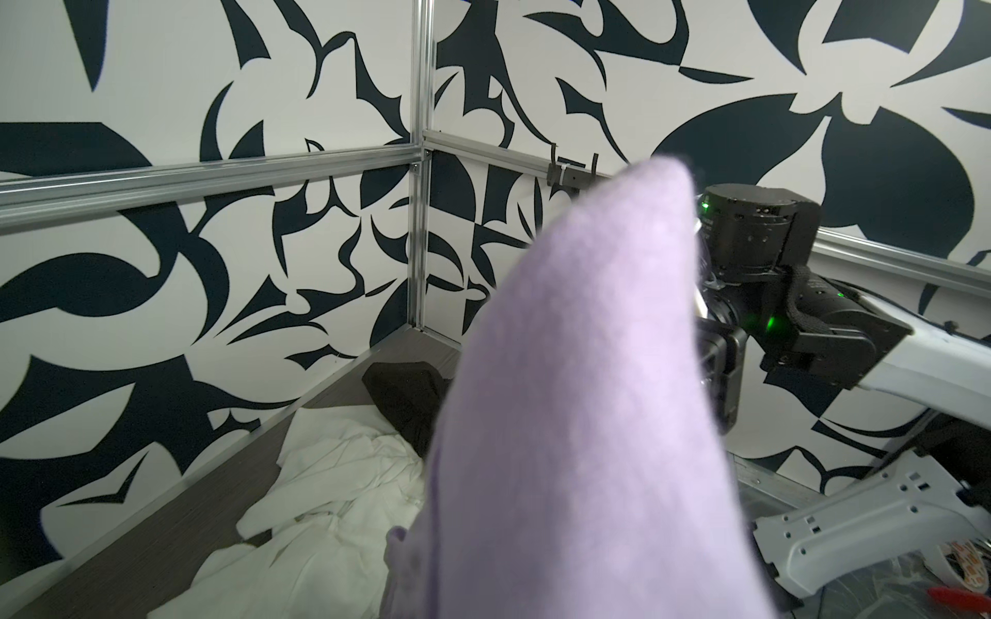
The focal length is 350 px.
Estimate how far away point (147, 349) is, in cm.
46.5
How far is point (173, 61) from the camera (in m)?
0.395
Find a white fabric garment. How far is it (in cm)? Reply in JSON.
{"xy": [346, 491], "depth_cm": 51.2}
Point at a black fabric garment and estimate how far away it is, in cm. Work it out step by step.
Pixel: (408, 388)
Edges: (387, 419), (439, 374)
Span in pixels = √((439 - 387)² + (419 - 374)²) = 69 px
Actual span ≈ 12.1 cm
Distance = focal length × actual span / span in pixels = 350 × 12.1 / 69 = 61.4 cm
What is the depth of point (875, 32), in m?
0.439
